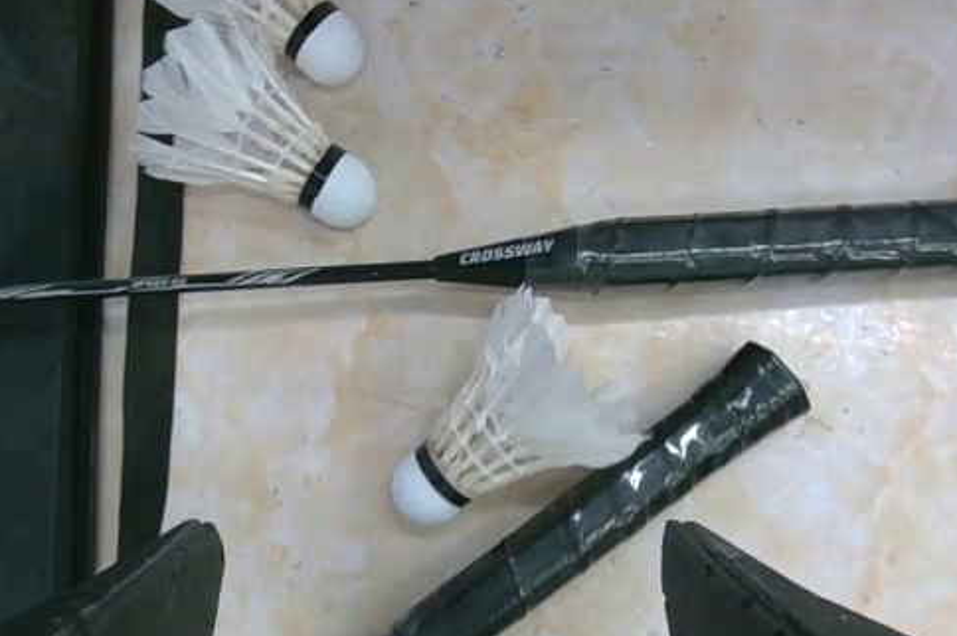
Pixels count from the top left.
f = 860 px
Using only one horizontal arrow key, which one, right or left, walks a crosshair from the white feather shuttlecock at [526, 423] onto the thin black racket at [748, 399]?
right
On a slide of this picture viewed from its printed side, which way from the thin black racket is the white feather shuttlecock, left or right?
left
